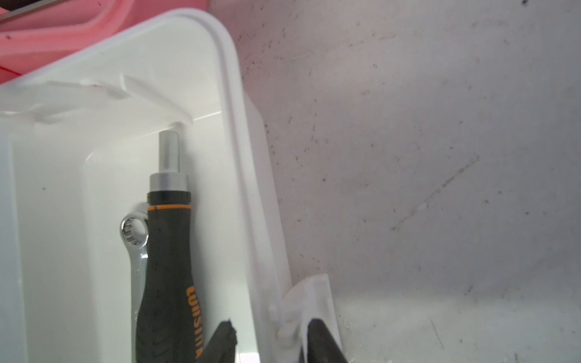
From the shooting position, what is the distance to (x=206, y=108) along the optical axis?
6.25 inches

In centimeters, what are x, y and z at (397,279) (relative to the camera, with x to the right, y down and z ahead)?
(5.7, 5.0, 14.4)

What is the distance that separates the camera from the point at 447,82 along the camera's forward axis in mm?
150

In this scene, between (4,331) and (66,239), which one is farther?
(66,239)

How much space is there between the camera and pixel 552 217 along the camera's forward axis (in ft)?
0.450

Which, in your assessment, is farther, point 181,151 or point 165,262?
point 181,151

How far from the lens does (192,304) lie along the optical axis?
14.2 cm

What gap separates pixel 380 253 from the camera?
146 mm

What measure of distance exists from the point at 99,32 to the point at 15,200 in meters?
0.111

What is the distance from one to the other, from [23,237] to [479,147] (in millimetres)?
264

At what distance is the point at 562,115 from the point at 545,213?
46 mm

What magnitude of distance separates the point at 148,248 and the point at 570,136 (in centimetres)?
22.7

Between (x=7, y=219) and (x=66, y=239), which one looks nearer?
(x=7, y=219)

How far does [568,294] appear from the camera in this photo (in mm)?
133

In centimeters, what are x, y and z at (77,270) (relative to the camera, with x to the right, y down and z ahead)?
(-14.4, 5.6, 15.9)

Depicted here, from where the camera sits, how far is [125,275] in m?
0.161

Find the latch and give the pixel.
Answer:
[315, 293]

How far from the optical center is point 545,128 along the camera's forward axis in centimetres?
14.1
